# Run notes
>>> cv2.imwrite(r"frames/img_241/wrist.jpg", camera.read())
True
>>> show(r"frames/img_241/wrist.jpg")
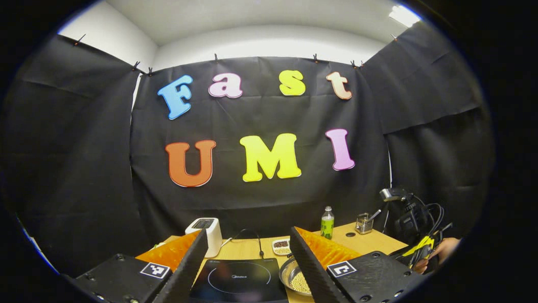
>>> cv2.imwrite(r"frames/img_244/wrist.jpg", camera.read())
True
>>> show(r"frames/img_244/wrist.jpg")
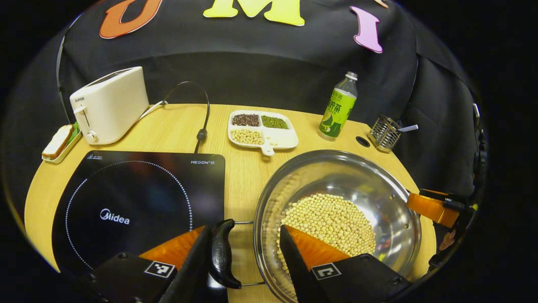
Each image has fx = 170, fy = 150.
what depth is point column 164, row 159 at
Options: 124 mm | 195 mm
195 mm

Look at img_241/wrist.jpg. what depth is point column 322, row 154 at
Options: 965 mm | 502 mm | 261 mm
965 mm

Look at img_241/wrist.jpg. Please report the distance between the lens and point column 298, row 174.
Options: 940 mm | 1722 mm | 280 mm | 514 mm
940 mm

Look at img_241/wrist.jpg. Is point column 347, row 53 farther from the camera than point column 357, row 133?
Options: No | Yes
Yes

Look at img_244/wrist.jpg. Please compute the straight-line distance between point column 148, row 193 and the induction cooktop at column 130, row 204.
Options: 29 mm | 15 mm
29 mm

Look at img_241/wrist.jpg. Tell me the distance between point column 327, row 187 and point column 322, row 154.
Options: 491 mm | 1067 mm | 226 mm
226 mm

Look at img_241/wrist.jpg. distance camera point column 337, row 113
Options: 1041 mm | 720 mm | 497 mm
1041 mm

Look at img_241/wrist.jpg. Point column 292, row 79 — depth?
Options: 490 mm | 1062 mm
1062 mm

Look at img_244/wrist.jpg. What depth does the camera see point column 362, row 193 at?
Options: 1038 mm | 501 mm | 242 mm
242 mm

